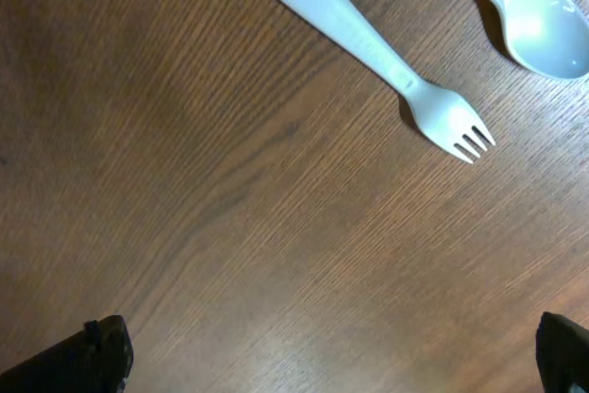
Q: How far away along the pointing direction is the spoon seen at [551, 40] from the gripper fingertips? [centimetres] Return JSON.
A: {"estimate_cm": 12.9}
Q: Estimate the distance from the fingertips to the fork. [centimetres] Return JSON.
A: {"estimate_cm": 14.4}
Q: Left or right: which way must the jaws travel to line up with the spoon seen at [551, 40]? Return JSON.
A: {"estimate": "right"}
